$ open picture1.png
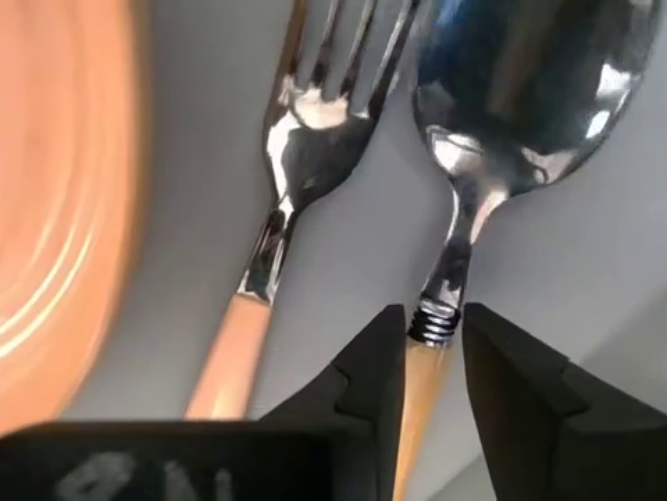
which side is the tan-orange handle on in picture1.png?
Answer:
left
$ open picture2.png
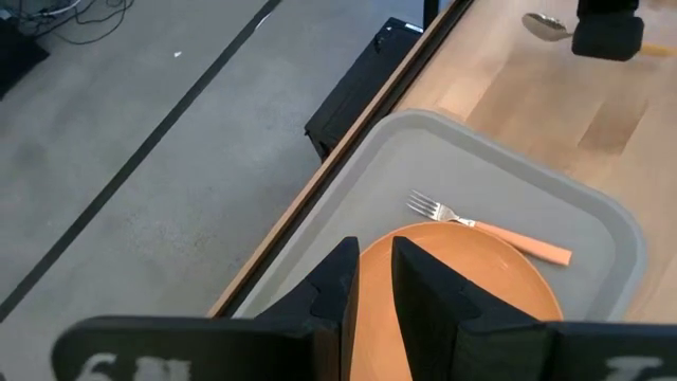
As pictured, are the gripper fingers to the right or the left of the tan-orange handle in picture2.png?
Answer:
left
